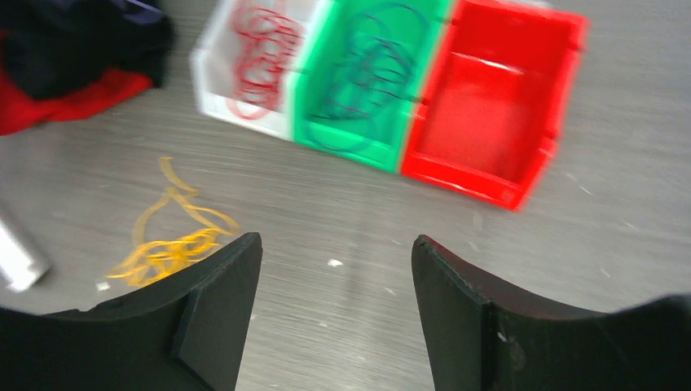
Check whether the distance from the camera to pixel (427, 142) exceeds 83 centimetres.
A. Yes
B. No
B. No
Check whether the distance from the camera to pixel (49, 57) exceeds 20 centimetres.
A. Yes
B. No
A. Yes
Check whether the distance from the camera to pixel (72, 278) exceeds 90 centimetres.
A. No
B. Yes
A. No
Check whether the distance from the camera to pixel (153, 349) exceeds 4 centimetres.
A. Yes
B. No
A. Yes
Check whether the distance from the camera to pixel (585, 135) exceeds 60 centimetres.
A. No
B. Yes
A. No
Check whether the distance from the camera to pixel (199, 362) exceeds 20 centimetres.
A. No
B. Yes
A. No
